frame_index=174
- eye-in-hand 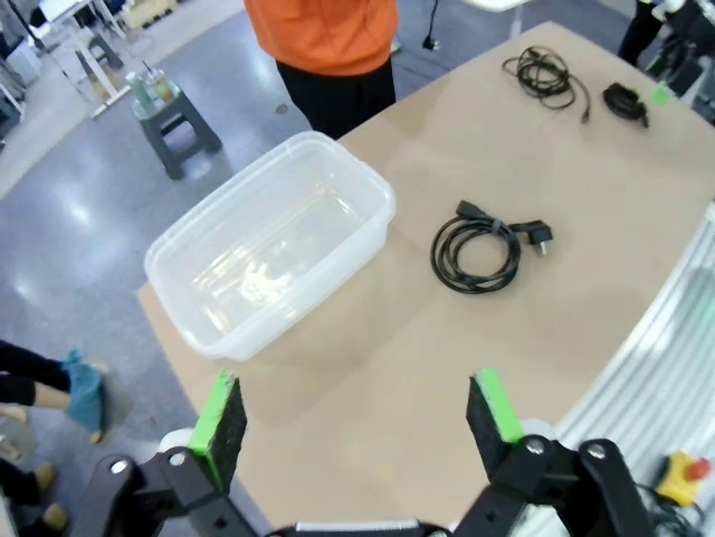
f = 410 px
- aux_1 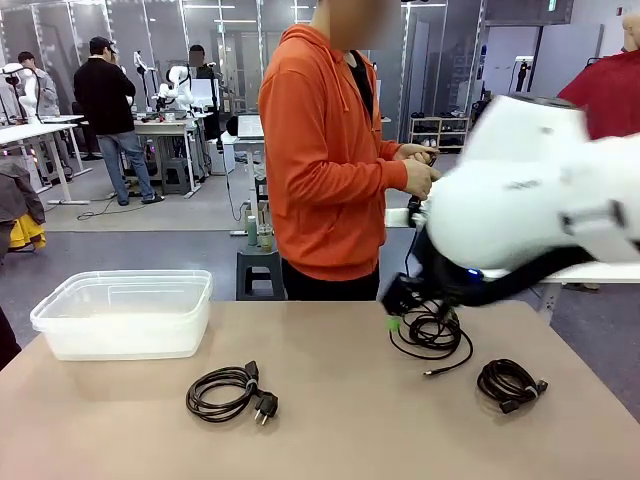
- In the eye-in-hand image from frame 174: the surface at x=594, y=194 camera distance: 610 millimeters
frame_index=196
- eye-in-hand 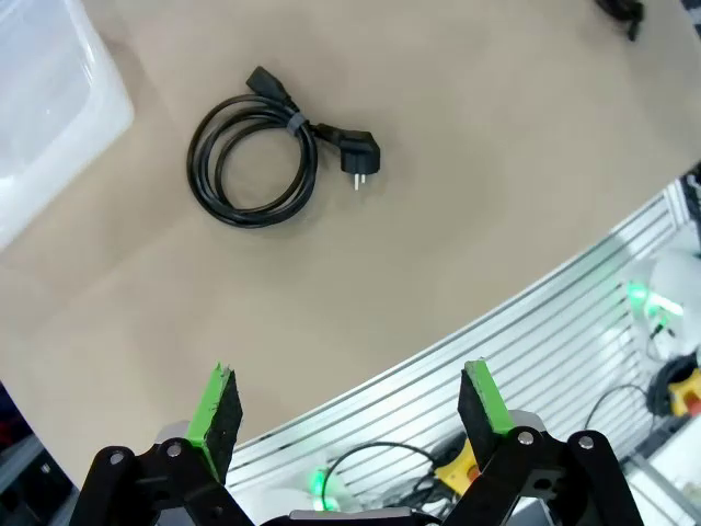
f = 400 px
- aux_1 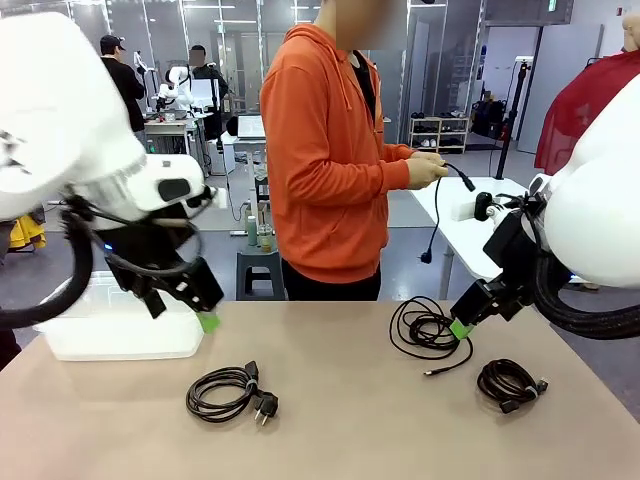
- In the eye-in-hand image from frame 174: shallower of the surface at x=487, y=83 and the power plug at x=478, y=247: The power plug at x=478, y=247
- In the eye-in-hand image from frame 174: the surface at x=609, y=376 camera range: 603 millimeters
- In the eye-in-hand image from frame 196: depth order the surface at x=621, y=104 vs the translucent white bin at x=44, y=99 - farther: The surface at x=621, y=104
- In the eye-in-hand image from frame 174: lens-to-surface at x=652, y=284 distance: 523 millimeters
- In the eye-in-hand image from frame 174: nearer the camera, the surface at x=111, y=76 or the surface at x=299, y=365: The surface at x=299, y=365
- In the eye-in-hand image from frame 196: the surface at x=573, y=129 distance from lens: 392 millimeters
